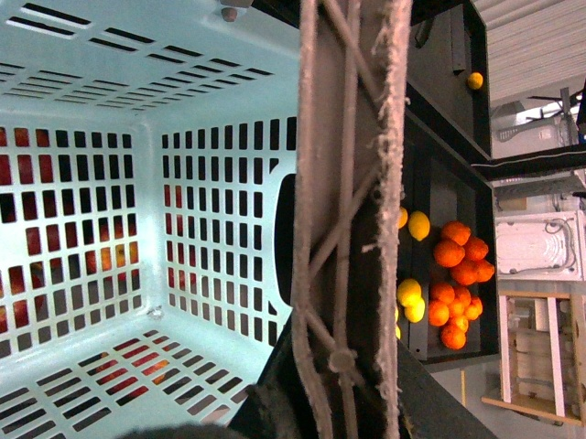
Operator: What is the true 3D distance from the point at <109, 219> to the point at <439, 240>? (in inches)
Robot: roughly 40.6 in
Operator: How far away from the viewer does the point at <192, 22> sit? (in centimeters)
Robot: I'd estimate 16.6 cm.
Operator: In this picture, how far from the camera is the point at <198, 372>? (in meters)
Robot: Close to 0.307 m.
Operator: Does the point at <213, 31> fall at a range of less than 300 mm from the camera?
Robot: Yes
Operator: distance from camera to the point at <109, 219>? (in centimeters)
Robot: 33.2 cm.
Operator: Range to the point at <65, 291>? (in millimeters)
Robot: It's roughly 315 mm from the lens.
